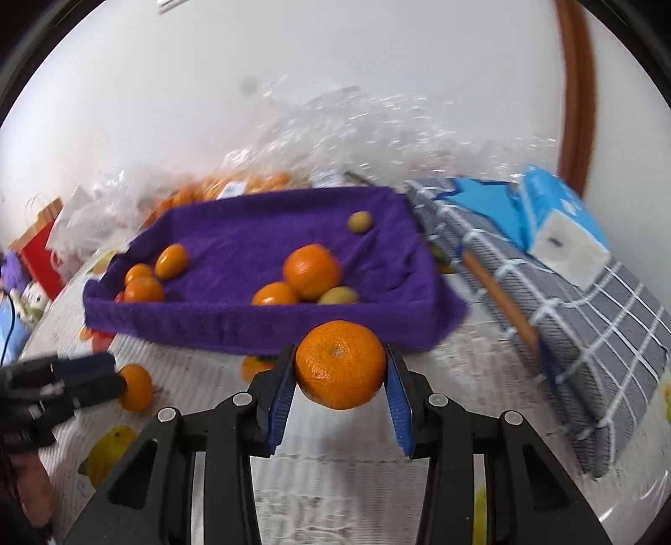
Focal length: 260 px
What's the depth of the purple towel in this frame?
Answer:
0.157 meters.
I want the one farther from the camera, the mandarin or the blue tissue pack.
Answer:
The blue tissue pack.
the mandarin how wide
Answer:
0.038 meters.
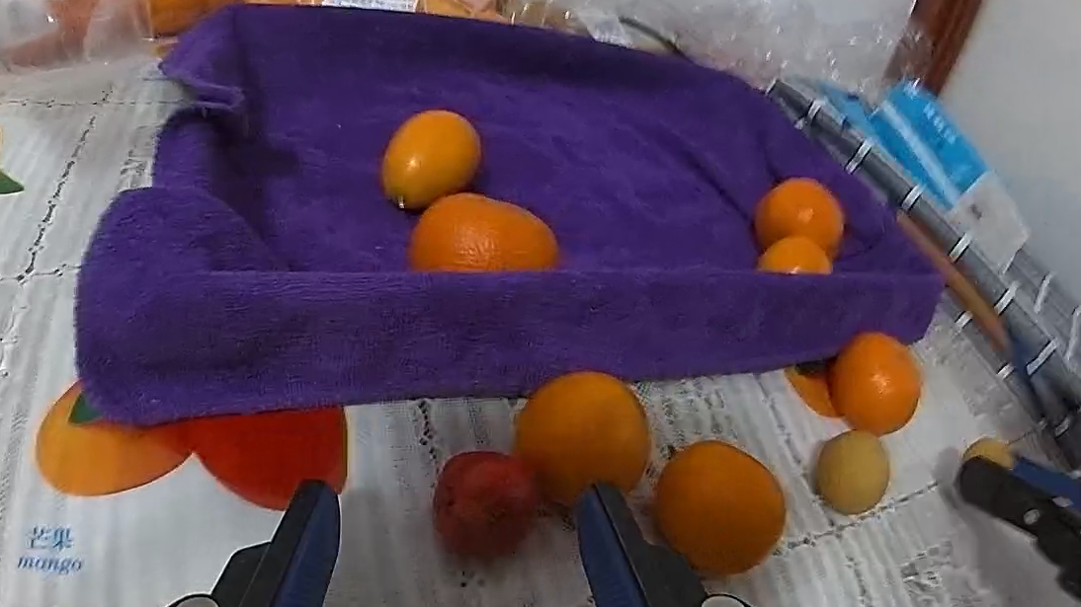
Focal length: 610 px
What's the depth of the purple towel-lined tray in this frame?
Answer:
0.142 meters.
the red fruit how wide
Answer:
0.025 meters.
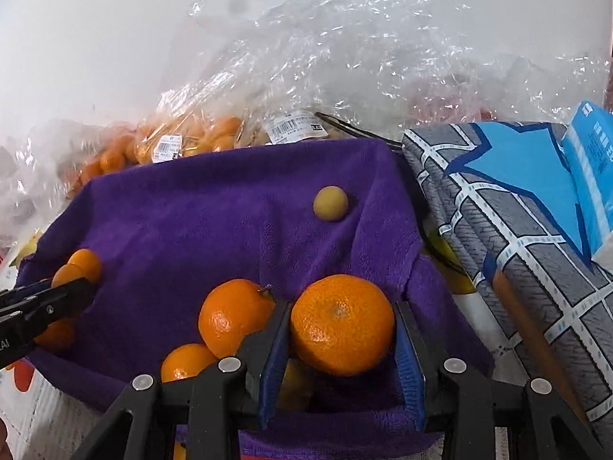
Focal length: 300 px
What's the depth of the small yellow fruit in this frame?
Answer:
0.201 meters.
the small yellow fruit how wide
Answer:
0.025 meters.
